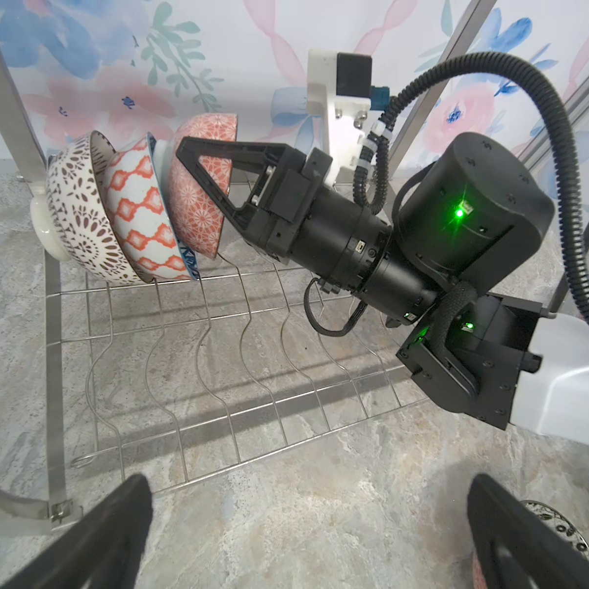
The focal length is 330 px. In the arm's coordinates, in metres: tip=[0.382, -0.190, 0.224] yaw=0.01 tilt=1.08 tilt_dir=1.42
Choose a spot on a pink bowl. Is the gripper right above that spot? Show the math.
Pink bowl: at (193, 222)
Where the gripper would land: (236, 524)
Gap right in the image ≈ -0.065 m
Gap up in the image ≈ 0.177 m
Image right, in the arm's axes = (cos(yaw), sin(yaw)) = (cos(0.01), sin(0.01)) = (1.000, 0.010)
Image up, in the arm's axes = (-sin(yaw), cos(yaw)) = (-0.010, 1.000)
Move = gap right × image right + gap up × image up = -0.065 × (1.000, 0.010) + 0.177 × (-0.010, 1.000) = (-0.067, 0.176) m
Target = tip + move = (0.382, -0.190) + (-0.067, 0.176) = (0.315, -0.014) m
Length of the move = √((-0.067)² + 0.176²) = 0.188 m
Lined up (within 0.02 m)? 0.188 ≥ 0.02, so no
